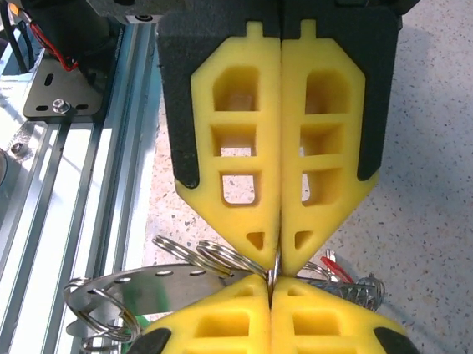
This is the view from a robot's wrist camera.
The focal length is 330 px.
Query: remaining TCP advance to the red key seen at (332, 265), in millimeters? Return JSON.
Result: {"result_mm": 118}
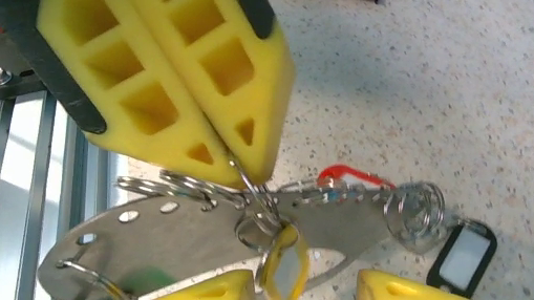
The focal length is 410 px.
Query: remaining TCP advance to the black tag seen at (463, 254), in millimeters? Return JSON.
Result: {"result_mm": 92}
